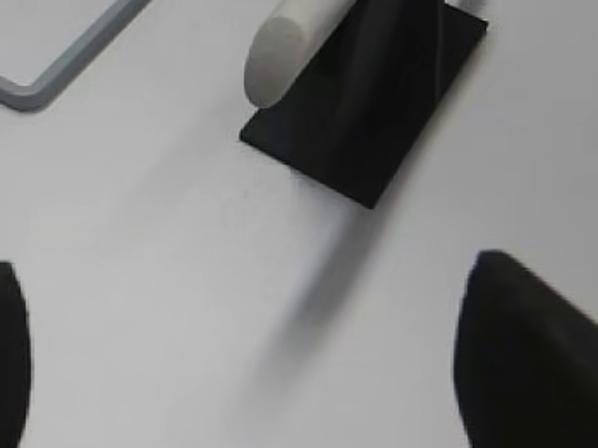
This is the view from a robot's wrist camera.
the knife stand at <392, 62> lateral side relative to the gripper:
Right
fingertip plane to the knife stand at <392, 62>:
31.0 centimeters
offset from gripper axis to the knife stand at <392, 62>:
7.9 centimeters to the right, 6.5 centimeters down
